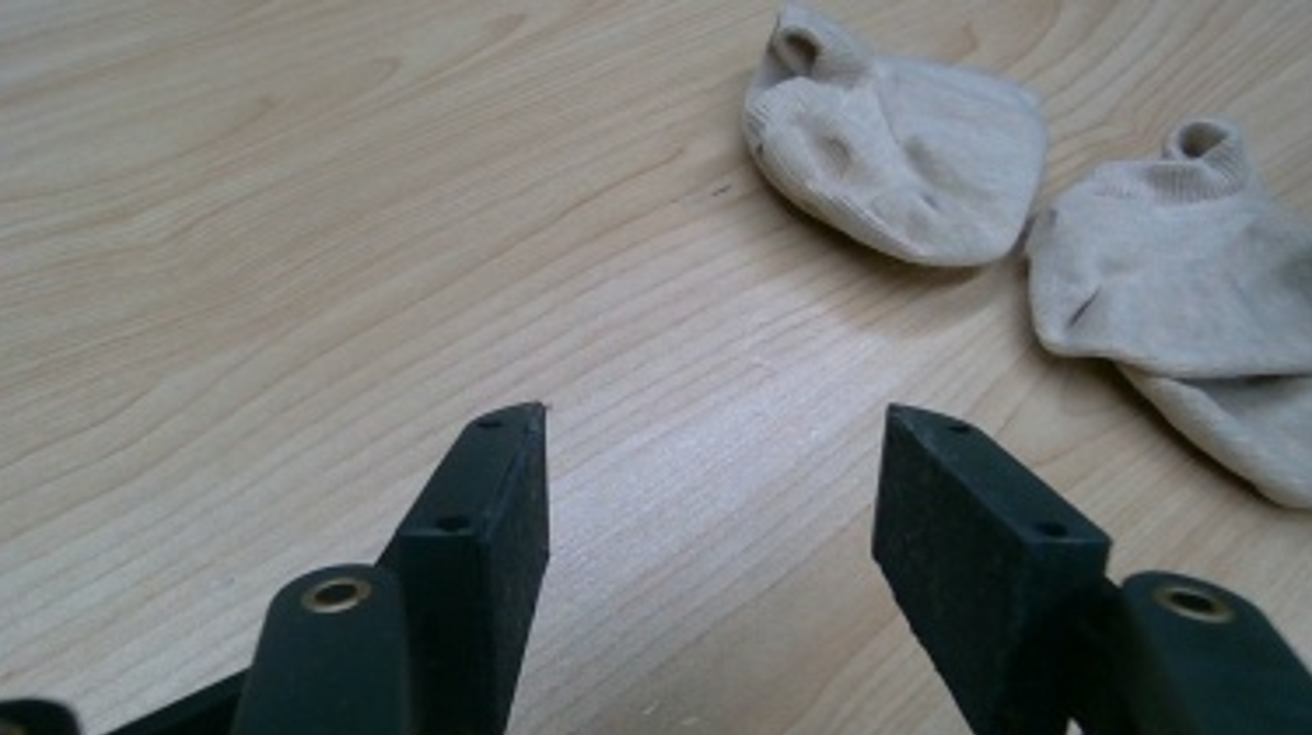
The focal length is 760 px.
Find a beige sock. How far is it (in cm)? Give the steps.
Pixel: (893, 141)
Endpoints: (750, 95), (1030, 197)
Span in the image = √((1030 − 750)² + (197 − 95)²) = 298 px
Real span ≈ 8.0 cm
Depth = focal length × real span / span in the image = 760 × 8.0 / 298 = 20.4 cm
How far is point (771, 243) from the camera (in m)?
0.210
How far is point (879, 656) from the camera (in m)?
0.147
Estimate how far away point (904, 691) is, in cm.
14.3
